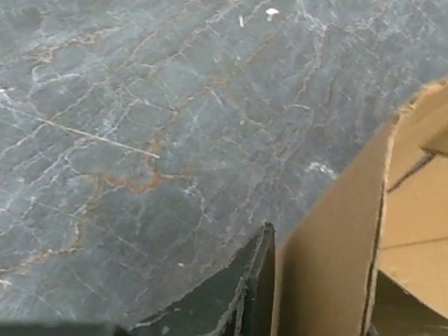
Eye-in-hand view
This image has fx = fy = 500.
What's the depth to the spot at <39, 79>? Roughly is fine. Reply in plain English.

Roughly 27 centimeters.

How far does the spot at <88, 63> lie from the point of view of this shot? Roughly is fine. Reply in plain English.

Roughly 27 centimeters from the viewpoint.

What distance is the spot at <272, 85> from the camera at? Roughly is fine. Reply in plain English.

About 30 centimeters.

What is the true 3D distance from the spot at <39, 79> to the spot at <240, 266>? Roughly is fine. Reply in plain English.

I get 19 centimeters.

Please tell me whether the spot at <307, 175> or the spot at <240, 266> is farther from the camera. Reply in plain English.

That's the spot at <307, 175>.

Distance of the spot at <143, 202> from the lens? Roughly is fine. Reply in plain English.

Its depth is about 26 centimeters.

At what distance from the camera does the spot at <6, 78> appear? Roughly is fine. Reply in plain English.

26 centimeters or so.

